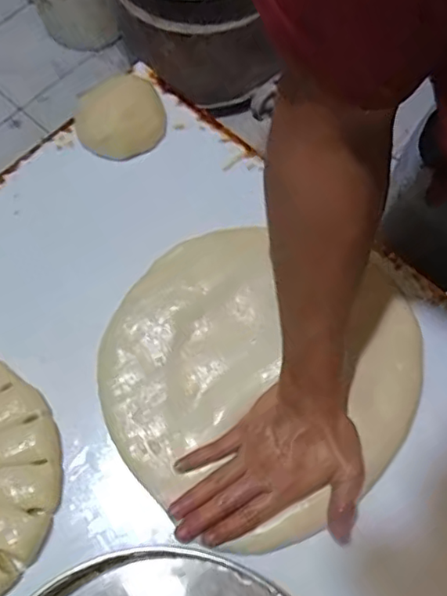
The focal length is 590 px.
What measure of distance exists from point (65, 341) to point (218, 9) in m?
1.112

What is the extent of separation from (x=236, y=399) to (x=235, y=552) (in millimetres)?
142

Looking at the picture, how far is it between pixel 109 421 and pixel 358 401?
9.49 inches

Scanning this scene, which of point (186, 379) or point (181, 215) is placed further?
point (181, 215)

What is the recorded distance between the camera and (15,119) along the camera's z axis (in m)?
1.743

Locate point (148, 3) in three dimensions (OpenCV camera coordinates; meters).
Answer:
(-0.176, -0.692, 1.435)

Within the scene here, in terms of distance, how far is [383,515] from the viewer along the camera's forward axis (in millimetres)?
533

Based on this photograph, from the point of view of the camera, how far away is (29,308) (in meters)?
0.652

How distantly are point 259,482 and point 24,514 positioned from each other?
218 millimetres

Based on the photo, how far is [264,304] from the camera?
59.6cm

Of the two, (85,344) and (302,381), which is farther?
(85,344)

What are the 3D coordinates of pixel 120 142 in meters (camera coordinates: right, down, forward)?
(-0.122, -0.183, 0.710)

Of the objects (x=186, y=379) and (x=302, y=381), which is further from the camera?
(x=186, y=379)

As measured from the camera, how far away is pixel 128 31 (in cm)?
141.7

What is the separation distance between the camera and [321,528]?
529mm

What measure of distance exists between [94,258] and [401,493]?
413 millimetres

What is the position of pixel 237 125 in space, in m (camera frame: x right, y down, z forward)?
(0.041, -0.484, 1.685)

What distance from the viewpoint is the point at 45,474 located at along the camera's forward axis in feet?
1.800

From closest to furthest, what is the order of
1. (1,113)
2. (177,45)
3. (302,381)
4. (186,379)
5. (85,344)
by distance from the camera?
(302,381), (186,379), (85,344), (177,45), (1,113)

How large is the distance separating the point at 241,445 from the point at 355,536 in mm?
134

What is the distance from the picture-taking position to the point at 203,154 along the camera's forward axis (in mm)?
714

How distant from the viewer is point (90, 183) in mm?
698

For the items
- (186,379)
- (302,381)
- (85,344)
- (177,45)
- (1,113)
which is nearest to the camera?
(302,381)
